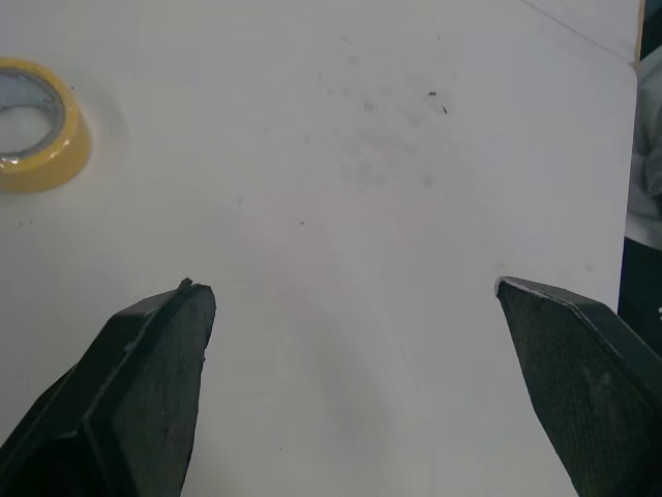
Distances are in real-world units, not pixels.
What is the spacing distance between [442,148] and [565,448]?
0.18m

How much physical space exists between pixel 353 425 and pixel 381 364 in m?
0.03

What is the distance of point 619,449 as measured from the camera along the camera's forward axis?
0.06 m

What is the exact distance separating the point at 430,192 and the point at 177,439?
0.564 ft

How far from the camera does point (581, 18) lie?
31.9cm

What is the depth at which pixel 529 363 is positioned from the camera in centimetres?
8.9

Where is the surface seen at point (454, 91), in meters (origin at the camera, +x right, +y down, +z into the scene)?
(0.073, -0.095, 0.241)

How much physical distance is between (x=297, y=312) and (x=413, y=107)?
0.14 meters

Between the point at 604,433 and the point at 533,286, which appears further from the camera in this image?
the point at 533,286

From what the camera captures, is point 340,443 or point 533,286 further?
point 340,443

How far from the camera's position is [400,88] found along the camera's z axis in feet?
0.75

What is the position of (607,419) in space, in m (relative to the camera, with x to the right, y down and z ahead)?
(0.043, 0.027, 0.063)

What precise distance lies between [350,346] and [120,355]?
0.11 metres

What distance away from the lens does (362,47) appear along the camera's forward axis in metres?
0.23

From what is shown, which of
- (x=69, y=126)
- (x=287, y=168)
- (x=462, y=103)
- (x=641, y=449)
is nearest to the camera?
(x=641, y=449)

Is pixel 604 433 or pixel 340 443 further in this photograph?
pixel 340 443

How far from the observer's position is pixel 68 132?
141 millimetres

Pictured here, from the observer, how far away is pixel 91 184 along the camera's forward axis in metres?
0.15

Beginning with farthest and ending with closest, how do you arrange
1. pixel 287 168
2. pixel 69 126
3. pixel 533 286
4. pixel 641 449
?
pixel 287 168 > pixel 69 126 > pixel 533 286 > pixel 641 449

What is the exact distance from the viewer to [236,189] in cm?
17.4

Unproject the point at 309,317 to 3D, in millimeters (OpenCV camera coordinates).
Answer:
(-9, 27, 163)

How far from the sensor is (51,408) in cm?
5.7

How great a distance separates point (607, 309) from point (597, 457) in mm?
25
